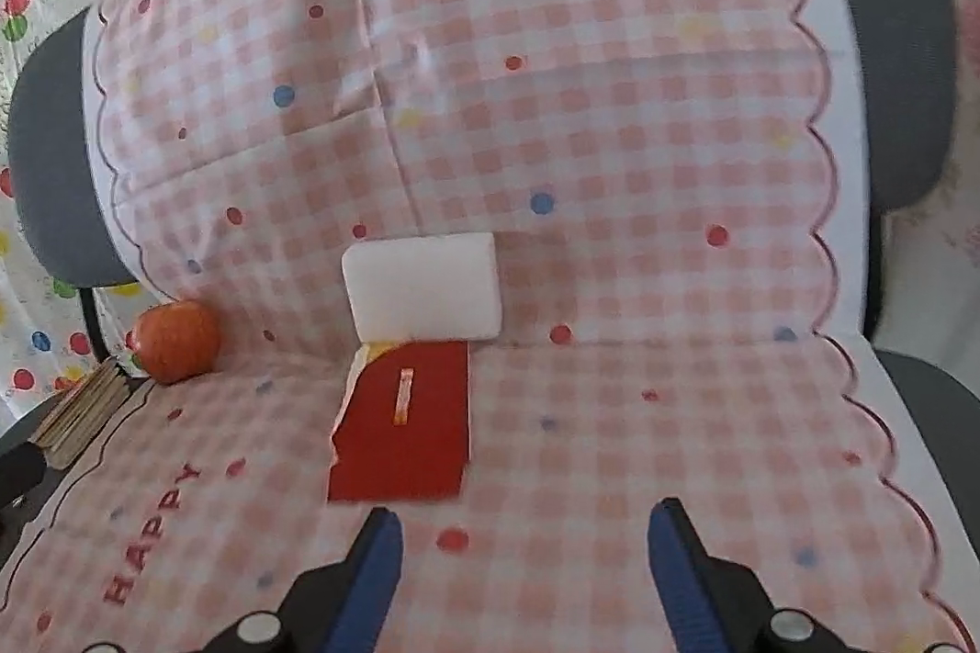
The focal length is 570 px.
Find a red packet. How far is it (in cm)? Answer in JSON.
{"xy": [398, 435], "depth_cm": 30.9}
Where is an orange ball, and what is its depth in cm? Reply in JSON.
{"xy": [174, 340], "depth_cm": 40.3}
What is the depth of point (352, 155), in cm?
34.0
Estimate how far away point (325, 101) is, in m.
0.319
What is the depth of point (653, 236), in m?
0.357
